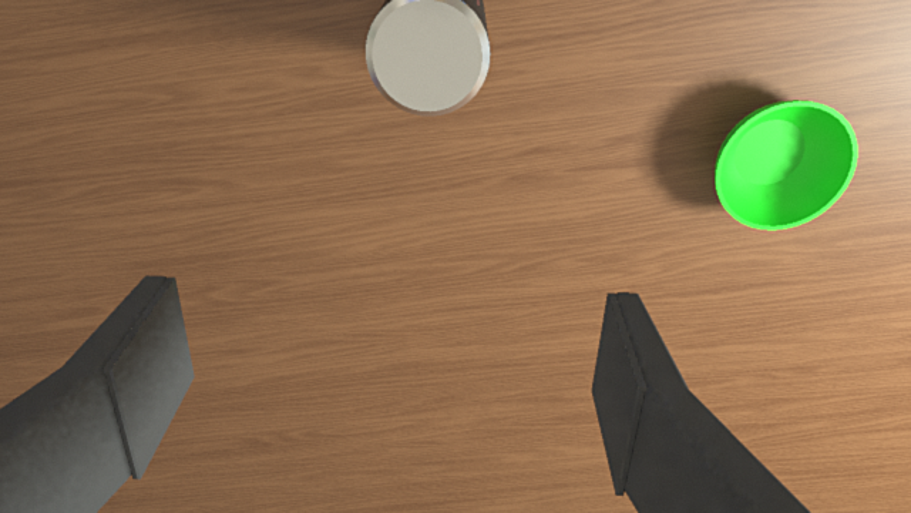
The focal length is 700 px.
[request] Should the jaws be shifted right to match up with the surface at (357, 227)? Write 1 for yes and 0 for no.
[reply] 0
[request] Determine if the surface at (555, 86) is positioned left of the end effector. Write 1 for yes and 0 for no.
[reply] 0
[request] How close are the fingertips to the can seen at (429, 53), distance-wise? Roughly is fine.
[reply] 27cm
[request] I'm aiming for the surface at (742, 44): left or right from here?
[reply] Right
[request] Report the depth value at the surface at (357, 227). Roughly is fine.
[reply] 56cm
